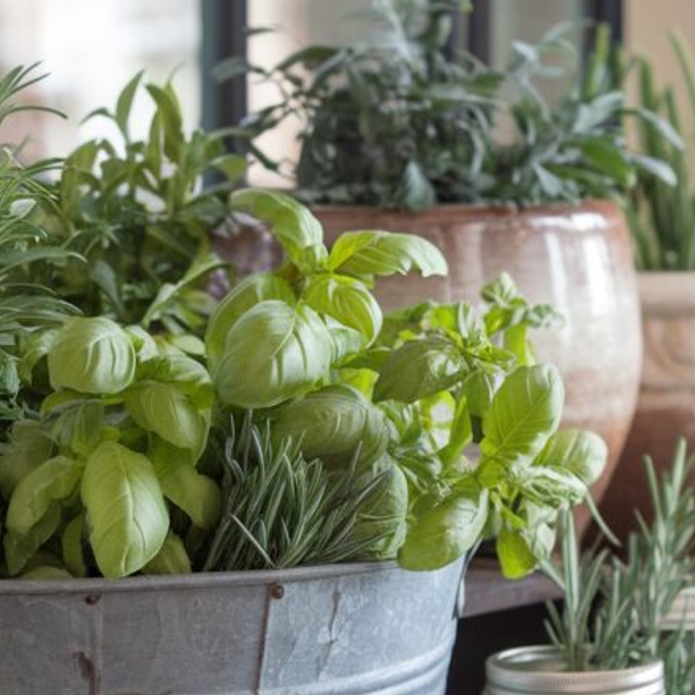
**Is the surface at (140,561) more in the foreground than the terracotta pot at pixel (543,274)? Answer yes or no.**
Yes.

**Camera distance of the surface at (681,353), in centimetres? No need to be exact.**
157 centimetres.

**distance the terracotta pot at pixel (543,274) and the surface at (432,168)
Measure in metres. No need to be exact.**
0.07 metres.

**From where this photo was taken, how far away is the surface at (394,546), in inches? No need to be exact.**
47 inches.

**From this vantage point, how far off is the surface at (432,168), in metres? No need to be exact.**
1.40 metres.

